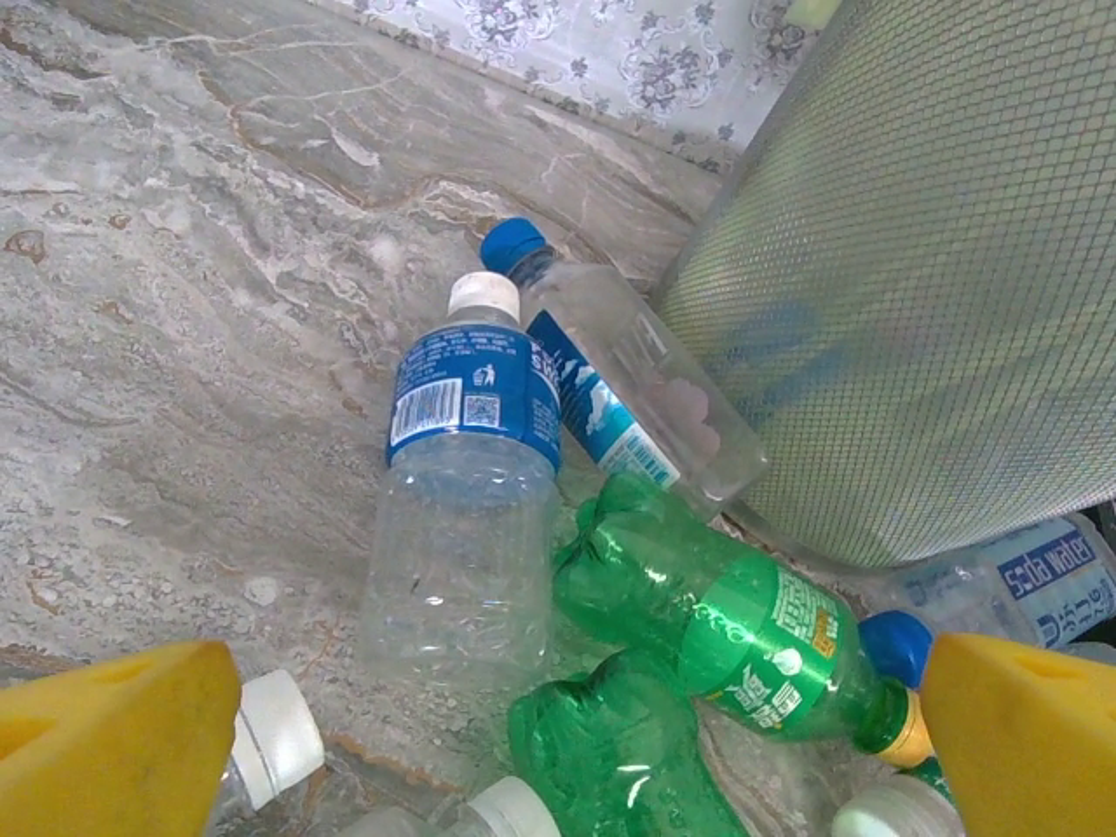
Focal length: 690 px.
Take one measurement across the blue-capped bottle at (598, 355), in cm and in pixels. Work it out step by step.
Physical size: about 15.9 cm
Opposite edges: (492, 230), (724, 504)
Size in pixels = sqrt((724 - 492)^2 + (504 - 230)^2) = 359 px
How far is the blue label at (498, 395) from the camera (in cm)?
25.0
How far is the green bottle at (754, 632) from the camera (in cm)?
24.8
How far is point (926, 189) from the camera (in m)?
0.21
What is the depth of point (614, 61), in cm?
45.7
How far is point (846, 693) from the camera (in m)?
0.25
